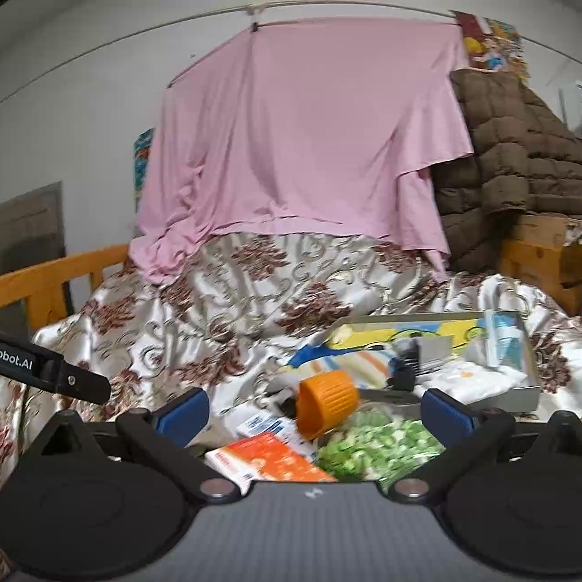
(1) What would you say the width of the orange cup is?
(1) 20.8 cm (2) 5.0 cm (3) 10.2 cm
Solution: (2)
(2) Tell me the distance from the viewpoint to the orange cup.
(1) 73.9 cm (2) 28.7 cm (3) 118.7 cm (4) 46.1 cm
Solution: (2)
